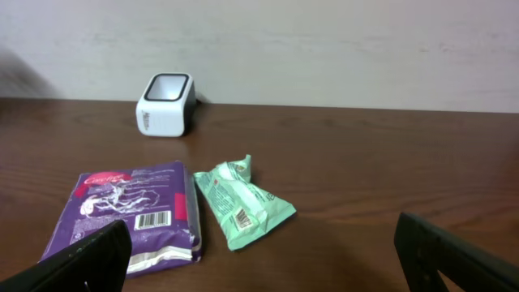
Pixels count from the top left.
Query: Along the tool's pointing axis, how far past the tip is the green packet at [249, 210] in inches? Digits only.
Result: 6.2
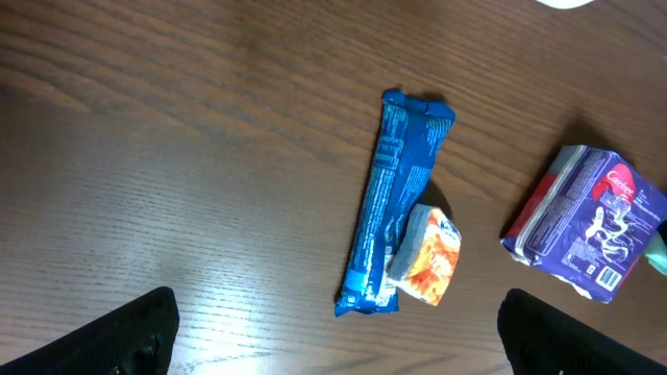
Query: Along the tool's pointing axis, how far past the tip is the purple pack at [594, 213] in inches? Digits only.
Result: 7.6
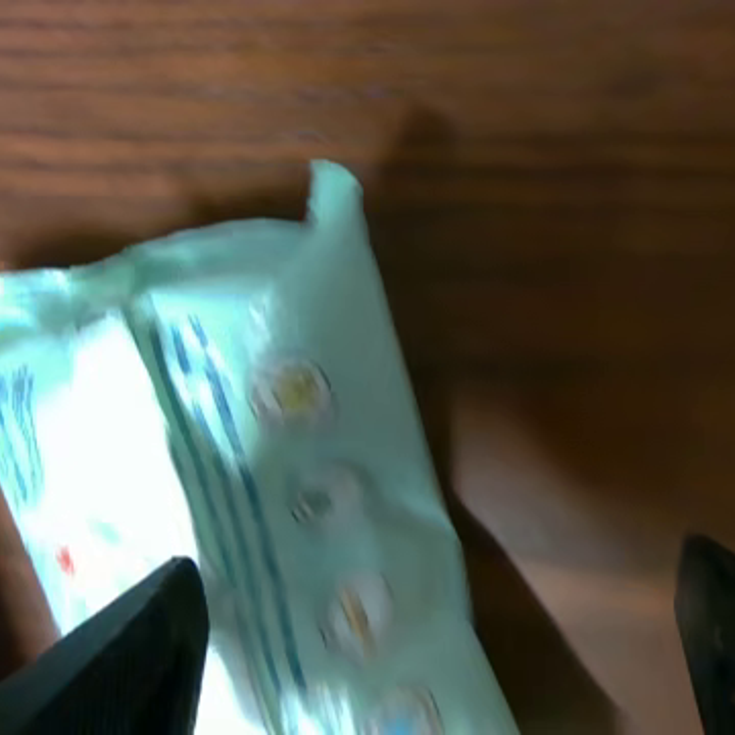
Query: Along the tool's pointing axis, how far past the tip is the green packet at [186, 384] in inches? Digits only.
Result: 0.8
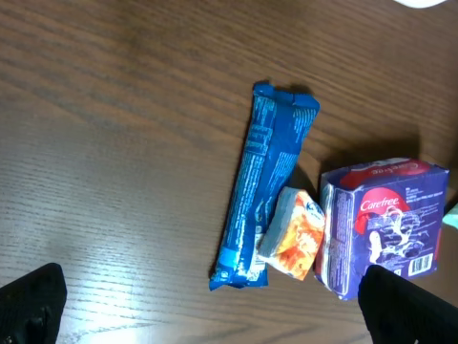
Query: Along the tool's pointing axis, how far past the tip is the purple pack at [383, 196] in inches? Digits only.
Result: 6.7
